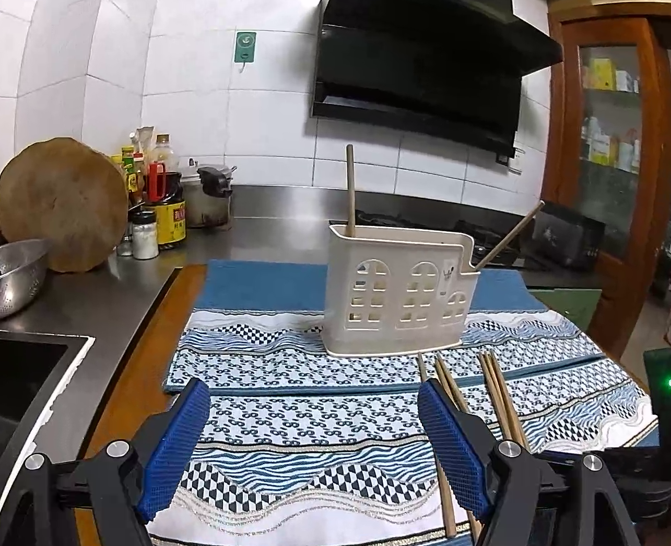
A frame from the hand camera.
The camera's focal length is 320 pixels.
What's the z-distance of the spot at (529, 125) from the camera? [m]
It's 1.260 m away.
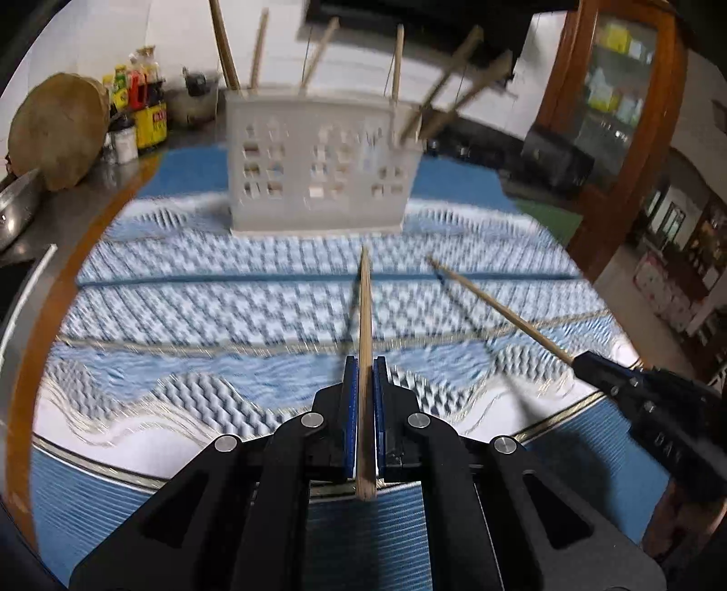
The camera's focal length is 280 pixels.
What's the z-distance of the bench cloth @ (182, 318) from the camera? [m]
It's 0.184 m away.
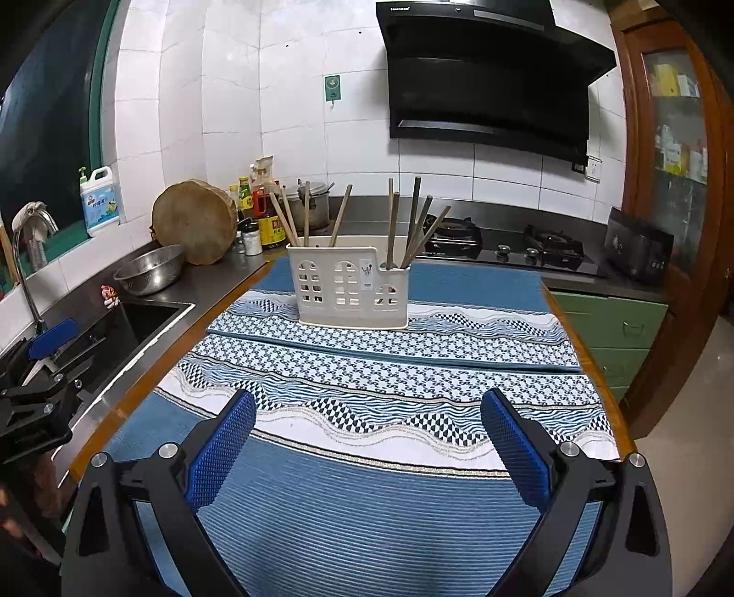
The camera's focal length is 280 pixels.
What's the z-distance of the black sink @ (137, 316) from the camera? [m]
It's 0.591 m away.
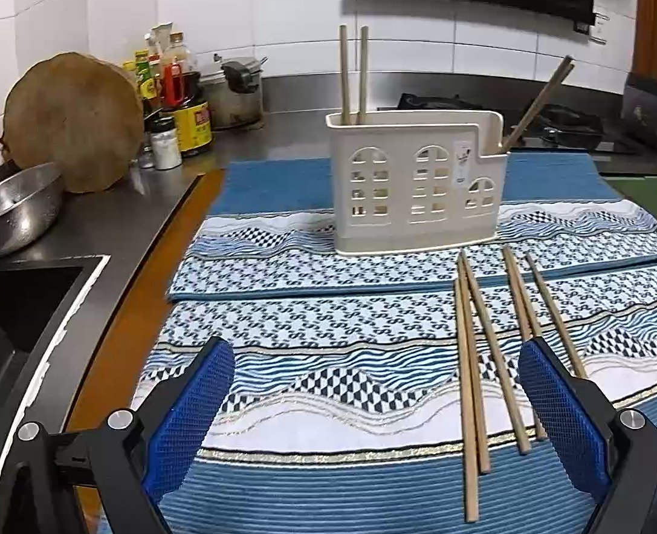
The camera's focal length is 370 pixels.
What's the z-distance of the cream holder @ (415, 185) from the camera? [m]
It's 0.360 m away.
